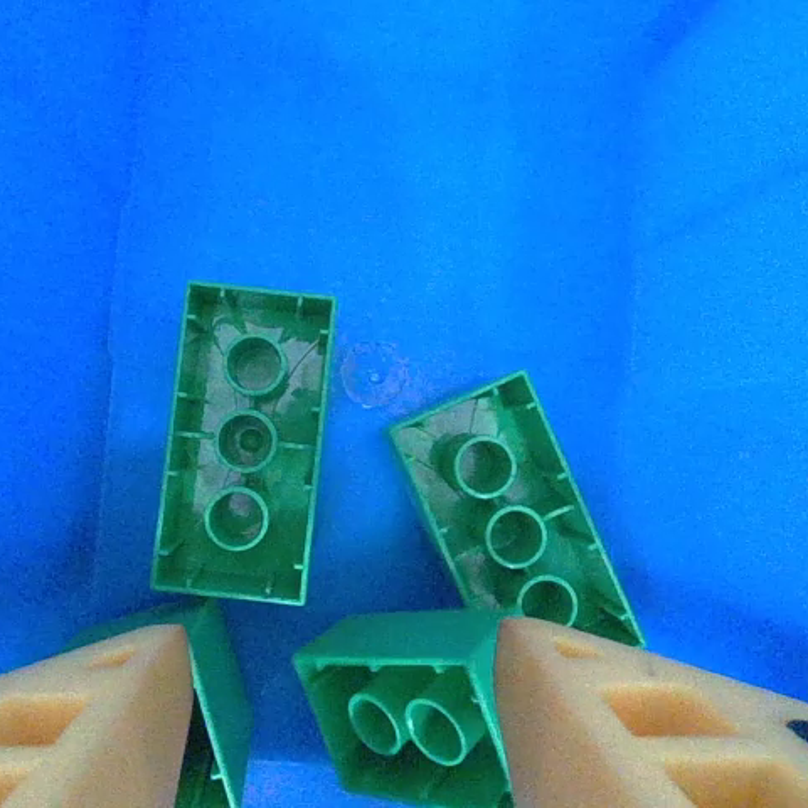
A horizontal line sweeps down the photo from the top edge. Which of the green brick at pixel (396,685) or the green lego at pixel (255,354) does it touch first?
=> The green lego
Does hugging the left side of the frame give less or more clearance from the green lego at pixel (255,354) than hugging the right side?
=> Less
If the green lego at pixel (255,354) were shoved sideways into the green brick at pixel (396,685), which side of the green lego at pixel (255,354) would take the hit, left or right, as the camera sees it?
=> Right
